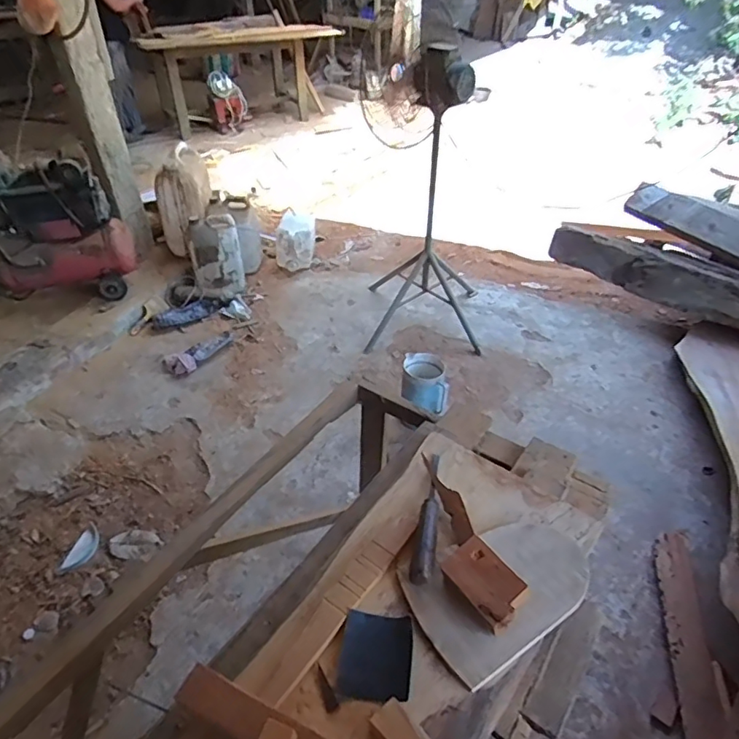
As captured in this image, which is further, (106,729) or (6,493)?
(6,493)

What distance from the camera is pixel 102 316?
2244 mm

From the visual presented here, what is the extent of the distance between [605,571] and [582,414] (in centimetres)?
63.0

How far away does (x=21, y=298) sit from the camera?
2330 millimetres

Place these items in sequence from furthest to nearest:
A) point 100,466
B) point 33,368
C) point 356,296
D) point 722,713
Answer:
point 356,296, point 33,368, point 100,466, point 722,713

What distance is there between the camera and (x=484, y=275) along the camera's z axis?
276.9 centimetres

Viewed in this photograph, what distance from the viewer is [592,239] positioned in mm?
2415

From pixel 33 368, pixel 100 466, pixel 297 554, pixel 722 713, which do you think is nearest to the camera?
pixel 722 713

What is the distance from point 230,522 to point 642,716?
1.139 metres

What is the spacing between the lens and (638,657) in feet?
4.290

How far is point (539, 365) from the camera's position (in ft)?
7.313

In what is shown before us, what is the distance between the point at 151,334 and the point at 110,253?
38.6 cm

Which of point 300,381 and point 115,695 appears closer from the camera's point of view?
point 115,695

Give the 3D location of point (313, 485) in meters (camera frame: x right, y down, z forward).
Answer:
(-0.181, 0.369, 1.715)

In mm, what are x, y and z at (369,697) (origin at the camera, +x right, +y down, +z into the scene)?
(0, 373, 612)

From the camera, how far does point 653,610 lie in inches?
54.88

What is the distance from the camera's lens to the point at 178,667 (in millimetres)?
1319

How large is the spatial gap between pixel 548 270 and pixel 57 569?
2433mm

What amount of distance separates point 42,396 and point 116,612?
1.444 meters

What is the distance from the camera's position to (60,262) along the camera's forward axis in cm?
226.8

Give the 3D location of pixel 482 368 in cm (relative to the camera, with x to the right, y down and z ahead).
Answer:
(45.9, -0.4, 217.4)

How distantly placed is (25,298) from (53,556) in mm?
1302

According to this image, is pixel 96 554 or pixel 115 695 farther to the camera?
pixel 96 554
